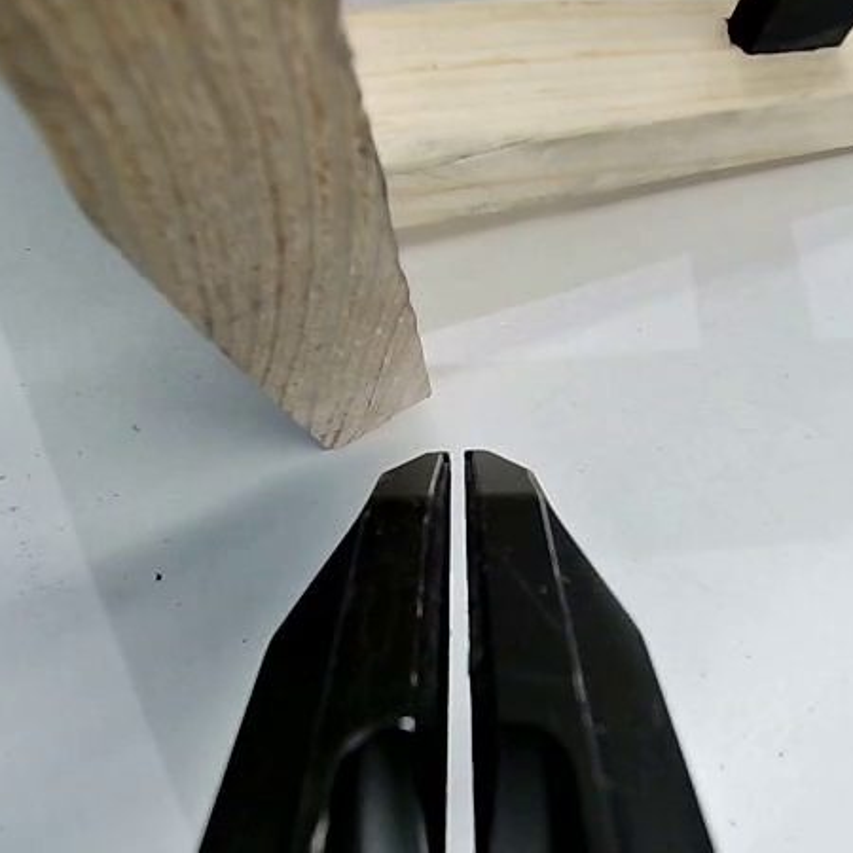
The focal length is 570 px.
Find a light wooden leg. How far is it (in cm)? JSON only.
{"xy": [181, 71], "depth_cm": 4.0}
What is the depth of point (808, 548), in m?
0.12
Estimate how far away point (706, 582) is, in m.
0.12
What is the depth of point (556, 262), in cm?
13.5
